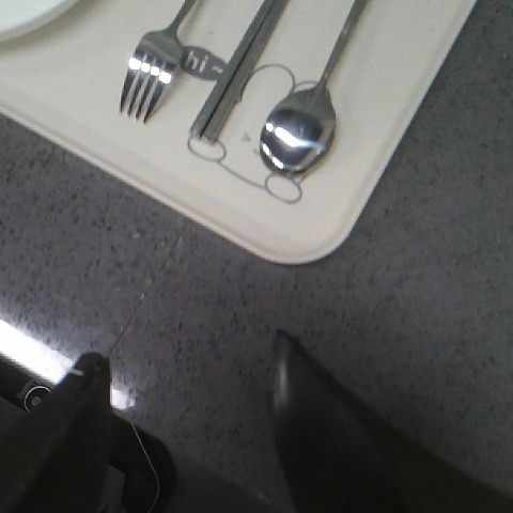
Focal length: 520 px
Prompt: does the spoon at <298, 130> fall within 50 cm of gripper tips
(Y/N)
Response: Y

Prompt: In the direction the gripper is pointing, how far off is the fork at <156, 59>? A rough figure will do.
Response: The fork at <156, 59> is 20 cm ahead.

Prompt: Which way is the fork at <156, 59> from the gripper, left or right?
Response: Looks like left.

